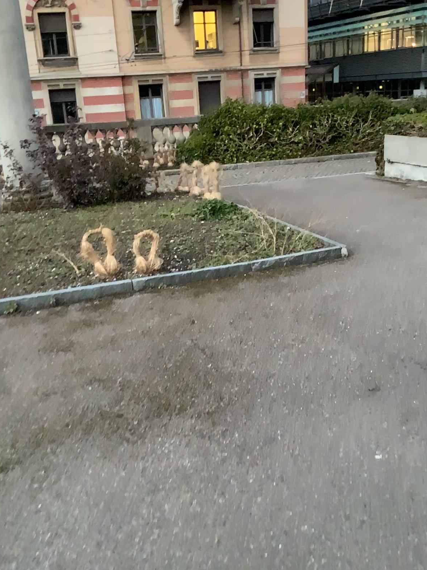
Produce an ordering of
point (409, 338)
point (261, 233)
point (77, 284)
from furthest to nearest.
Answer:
point (261, 233) > point (77, 284) > point (409, 338)

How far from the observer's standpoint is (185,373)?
305 centimetres

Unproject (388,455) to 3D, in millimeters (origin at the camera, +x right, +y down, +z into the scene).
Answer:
(693, 673, 2291)

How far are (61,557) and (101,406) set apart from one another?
0.92m

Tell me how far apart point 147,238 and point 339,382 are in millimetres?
2240

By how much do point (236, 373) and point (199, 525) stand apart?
1.08 metres

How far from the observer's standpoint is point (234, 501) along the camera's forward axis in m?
2.12

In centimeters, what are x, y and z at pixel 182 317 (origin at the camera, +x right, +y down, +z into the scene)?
(-20, 21, 378)

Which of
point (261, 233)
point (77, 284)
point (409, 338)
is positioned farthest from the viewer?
point (261, 233)

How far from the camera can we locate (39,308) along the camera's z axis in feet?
13.4

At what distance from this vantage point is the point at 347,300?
3.81 metres

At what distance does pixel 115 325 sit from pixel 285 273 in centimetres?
141

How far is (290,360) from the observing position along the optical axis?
10.2 feet

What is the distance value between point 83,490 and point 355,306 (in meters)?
2.15

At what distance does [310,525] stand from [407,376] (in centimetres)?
112

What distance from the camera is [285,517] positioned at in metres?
2.02

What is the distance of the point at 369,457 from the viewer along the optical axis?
228 centimetres

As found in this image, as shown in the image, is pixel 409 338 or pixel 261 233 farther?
pixel 261 233

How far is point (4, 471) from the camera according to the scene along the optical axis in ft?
7.81

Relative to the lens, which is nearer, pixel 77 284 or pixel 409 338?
pixel 409 338

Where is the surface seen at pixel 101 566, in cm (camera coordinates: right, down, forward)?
(-36, 91, 189)

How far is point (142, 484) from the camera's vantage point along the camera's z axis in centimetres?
224
